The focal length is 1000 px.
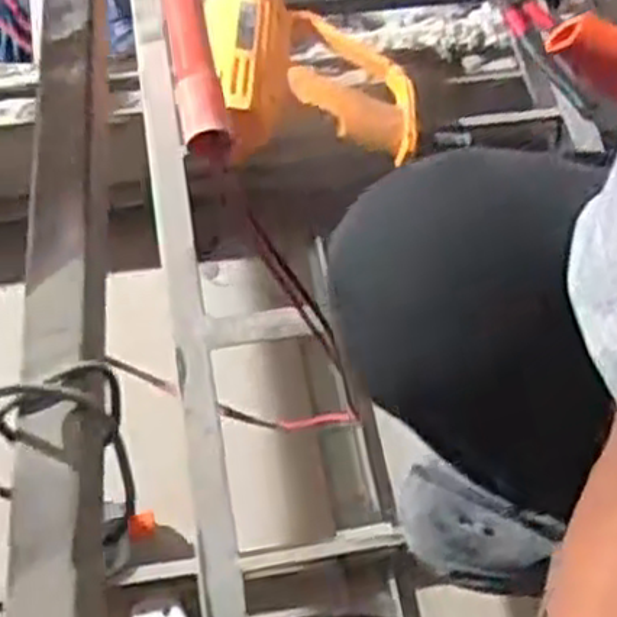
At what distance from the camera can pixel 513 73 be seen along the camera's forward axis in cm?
111.1

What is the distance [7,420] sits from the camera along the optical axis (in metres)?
0.366

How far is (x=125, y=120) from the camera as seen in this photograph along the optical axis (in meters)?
1.045

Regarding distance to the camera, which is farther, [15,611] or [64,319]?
[64,319]

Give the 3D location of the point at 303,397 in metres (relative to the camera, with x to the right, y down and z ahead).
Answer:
(-0.004, 0.069, 0.802)

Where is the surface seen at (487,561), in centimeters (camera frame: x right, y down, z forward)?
(12.1, 17.0, 70.2)

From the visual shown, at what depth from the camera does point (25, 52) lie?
1701 millimetres

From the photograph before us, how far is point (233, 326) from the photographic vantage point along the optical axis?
2.564 ft

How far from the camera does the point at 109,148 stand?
42.04 inches

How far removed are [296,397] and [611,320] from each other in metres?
0.495

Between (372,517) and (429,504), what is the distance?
0.999 feet

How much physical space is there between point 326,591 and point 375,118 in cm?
45.7

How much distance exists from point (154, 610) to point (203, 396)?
0.305 meters

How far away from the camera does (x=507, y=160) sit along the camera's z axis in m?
0.417

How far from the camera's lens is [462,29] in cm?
111.6

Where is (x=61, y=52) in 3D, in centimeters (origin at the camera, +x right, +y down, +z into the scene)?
(-11.4, -11.8, 44.8)

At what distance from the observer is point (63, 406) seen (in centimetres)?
36.2

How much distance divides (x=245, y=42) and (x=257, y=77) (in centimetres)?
3.2

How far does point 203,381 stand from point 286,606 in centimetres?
32.6
